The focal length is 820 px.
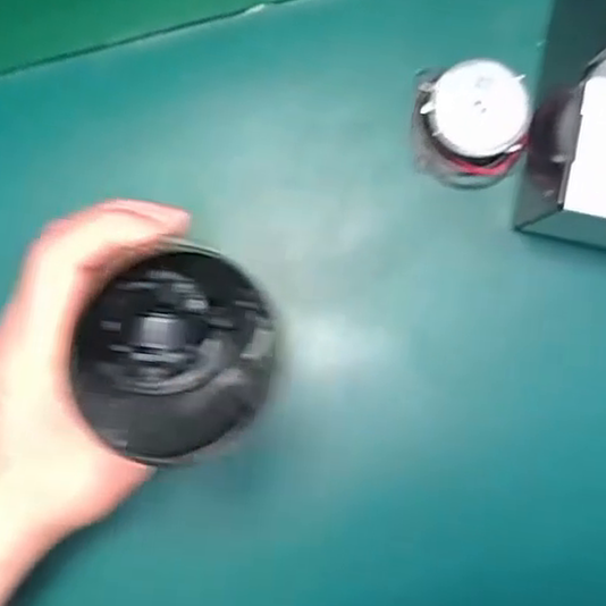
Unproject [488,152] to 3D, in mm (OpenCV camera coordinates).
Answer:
(83, -68, 362)

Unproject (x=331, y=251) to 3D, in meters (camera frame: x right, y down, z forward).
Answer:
(0.014, -0.025, 0.390)

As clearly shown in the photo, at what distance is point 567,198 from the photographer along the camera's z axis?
0.313 meters

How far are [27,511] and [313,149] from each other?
0.205 m

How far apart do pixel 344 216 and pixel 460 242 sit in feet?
0.184

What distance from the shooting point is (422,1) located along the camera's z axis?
394mm

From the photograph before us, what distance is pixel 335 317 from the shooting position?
0.386 meters

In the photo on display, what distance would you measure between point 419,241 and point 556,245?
6.6 centimetres

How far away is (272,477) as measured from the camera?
1.229 feet

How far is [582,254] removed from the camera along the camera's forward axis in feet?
1.281

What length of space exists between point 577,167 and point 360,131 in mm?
116

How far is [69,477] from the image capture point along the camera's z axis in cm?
28.3

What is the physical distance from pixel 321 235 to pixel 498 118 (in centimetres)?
9.8

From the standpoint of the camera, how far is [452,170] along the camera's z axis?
38.7 cm

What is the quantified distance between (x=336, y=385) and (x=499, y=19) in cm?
19.3

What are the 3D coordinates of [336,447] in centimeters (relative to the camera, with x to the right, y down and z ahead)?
(1.5, 6.4, 37.5)

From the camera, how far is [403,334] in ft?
1.261

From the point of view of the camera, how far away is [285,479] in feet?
1.227
